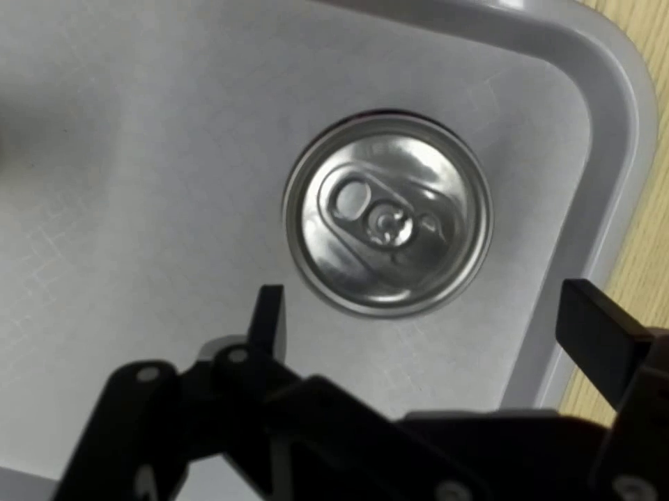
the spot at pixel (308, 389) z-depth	9 cm
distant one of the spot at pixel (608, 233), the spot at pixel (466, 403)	the spot at pixel (466, 403)
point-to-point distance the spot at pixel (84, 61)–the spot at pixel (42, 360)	15 cm
